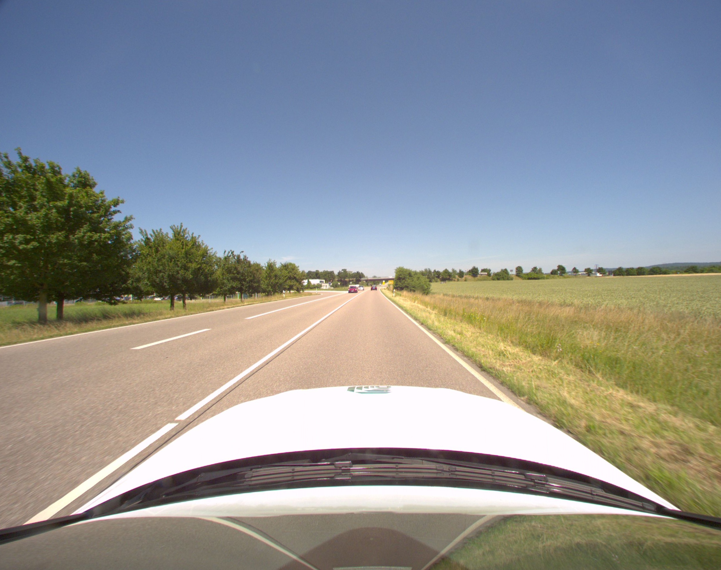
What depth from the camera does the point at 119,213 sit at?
14.7 meters

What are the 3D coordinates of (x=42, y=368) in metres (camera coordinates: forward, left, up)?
(5.16, 6.19, -1.61)

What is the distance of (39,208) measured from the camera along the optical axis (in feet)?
37.9

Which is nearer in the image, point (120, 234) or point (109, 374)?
point (109, 374)

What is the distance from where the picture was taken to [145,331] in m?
9.53

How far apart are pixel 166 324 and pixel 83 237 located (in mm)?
6073

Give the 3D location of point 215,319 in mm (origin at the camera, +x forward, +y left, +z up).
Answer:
(12591, 6992, -1681)

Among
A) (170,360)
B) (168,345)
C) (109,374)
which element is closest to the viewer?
(109,374)

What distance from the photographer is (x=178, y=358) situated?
19.1ft

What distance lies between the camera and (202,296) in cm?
2385

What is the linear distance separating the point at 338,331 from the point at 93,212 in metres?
14.2

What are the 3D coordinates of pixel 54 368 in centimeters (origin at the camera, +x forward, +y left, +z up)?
(518, 598, -161)

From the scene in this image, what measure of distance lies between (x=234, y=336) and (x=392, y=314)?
7.95 meters

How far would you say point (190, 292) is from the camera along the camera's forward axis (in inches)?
905

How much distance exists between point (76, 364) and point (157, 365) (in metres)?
1.65

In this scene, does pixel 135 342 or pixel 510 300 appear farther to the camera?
pixel 510 300

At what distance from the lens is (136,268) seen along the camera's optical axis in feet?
65.4

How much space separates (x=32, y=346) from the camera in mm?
7139

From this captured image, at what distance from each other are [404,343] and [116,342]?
8072 mm

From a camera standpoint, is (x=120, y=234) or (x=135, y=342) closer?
(x=135, y=342)

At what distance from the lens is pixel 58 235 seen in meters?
12.3

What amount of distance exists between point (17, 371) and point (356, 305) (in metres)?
16.3

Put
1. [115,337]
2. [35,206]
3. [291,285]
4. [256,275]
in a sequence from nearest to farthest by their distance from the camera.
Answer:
[115,337] → [35,206] → [256,275] → [291,285]
